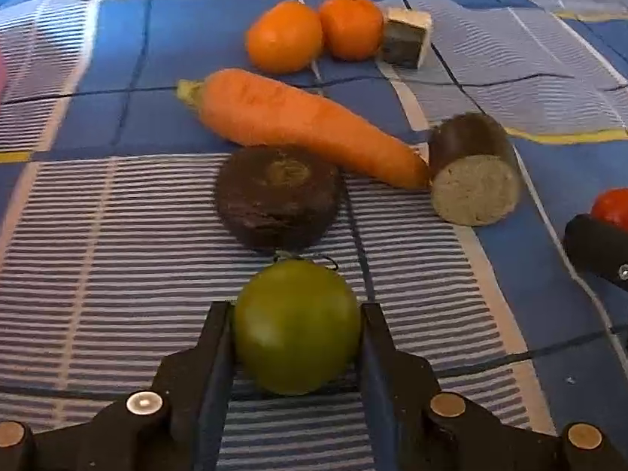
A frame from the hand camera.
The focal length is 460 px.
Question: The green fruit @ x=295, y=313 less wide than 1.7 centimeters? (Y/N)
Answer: N

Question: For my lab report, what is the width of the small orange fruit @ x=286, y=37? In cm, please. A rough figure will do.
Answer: Around 4 centimeters, I'd say.

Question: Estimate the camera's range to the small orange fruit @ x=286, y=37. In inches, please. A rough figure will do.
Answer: Estimated at 9 inches.

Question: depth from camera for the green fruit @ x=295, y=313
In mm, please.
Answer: 104 millimeters, roughly.

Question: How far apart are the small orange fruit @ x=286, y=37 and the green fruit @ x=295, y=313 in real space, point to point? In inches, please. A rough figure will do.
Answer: About 6 inches.

